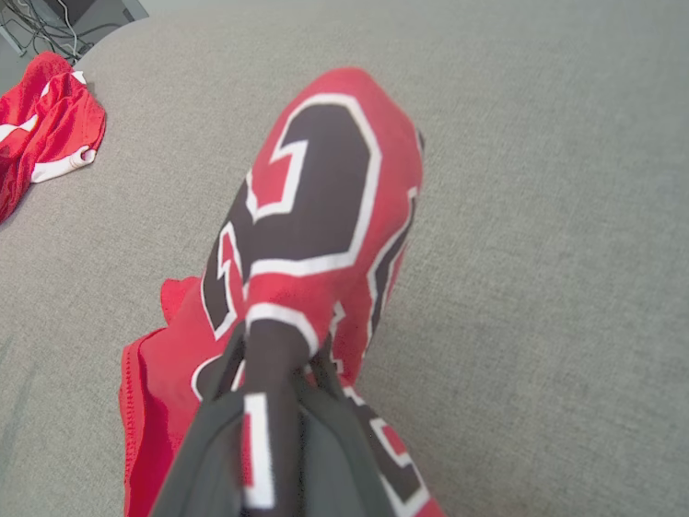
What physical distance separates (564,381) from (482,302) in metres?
0.04

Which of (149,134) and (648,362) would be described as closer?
(648,362)

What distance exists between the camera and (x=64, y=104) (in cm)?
40.6

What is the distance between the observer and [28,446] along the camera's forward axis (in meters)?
0.27

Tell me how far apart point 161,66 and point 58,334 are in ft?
0.94

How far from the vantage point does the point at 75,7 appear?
3.933 feet

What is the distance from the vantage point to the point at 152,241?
30.1 centimetres

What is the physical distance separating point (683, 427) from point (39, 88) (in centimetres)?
57.5

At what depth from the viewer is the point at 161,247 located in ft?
0.97

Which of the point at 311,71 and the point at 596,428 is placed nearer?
the point at 596,428

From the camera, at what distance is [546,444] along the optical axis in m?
0.19

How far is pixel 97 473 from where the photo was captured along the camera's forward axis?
0.24 metres

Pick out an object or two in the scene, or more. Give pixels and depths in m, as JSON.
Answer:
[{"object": "red jersey", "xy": [323, 180], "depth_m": 0.083}]

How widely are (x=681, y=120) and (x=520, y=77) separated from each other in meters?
0.08

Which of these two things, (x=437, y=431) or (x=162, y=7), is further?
(x=162, y=7)

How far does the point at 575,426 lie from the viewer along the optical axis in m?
0.19

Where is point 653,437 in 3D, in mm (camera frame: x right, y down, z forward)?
(108, 63, 179)

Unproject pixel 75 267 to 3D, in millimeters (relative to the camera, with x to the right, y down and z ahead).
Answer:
(-200, 7, 317)
